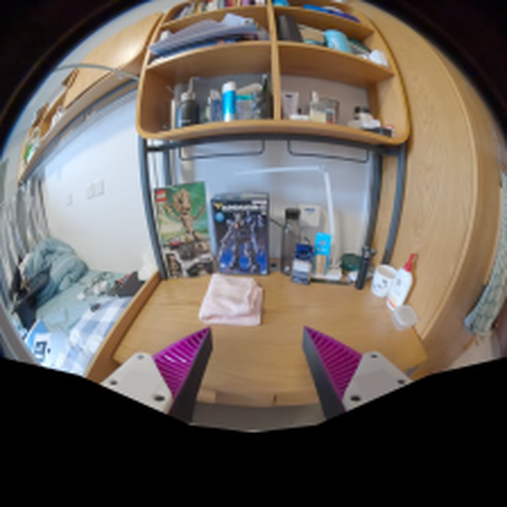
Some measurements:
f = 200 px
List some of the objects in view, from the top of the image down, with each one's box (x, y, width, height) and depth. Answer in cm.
1. black cylindrical bottle: [177, 79, 22, 48]; 44.9 cm
2. white desk lamp: [235, 165, 107, 116]; 73.9 cm
3. blue robot model box: [210, 192, 59, 82]; 67.1 cm
4. clear plastic container: [281, 208, 20, 68]; 70.6 cm
5. white bottle with red cap: [387, 254, 29, 56]; 50.5 cm
6. white cup: [371, 265, 25, 32]; 58.7 cm
7. pink folded towel: [199, 274, 64, 52]; 56.7 cm
8. clear plastic container: [392, 306, 24, 24]; 45.2 cm

